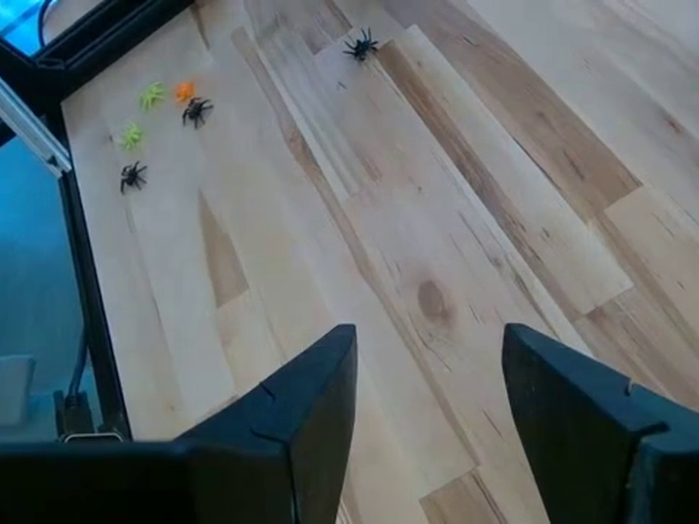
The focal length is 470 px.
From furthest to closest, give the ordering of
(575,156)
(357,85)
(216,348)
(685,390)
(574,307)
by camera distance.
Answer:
(357,85), (216,348), (575,156), (574,307), (685,390)

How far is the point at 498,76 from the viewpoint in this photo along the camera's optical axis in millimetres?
350

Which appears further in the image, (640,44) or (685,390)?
(640,44)

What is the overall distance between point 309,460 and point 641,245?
0.28 m

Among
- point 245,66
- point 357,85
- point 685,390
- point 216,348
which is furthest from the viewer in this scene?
point 245,66

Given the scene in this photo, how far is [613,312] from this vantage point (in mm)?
266

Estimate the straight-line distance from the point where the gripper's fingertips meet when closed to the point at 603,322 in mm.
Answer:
205

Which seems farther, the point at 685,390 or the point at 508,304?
the point at 508,304

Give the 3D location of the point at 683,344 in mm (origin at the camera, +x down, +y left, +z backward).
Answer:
(46, -186, -246)

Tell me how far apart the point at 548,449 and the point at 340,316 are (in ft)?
0.86

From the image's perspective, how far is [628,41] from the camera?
0.32m

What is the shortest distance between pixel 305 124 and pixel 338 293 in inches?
6.27

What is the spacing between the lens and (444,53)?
1.240 ft

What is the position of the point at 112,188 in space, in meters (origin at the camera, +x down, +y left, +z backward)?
(-0.072, 0.231, -0.484)

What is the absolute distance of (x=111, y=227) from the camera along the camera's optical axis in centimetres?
46.6

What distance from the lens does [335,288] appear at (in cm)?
34.6

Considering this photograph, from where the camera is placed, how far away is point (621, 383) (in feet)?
0.23

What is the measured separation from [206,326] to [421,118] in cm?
23.5

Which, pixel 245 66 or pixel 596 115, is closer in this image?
pixel 596 115

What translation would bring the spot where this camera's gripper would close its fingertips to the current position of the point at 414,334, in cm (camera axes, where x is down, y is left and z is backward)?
(2.9, -2.3, -20.3)

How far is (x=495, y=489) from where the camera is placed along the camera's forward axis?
10.30 inches

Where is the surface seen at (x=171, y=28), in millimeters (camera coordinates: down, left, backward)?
(-259, 196, -539)

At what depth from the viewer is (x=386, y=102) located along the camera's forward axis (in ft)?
1.26

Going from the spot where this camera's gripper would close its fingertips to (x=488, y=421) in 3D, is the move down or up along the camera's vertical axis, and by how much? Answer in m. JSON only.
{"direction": "down", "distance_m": 0.077}

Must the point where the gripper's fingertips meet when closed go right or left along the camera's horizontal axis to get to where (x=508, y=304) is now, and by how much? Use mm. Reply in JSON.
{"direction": "right", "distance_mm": 81}

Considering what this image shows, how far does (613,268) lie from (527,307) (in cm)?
5.7

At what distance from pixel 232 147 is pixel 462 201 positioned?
0.22 meters
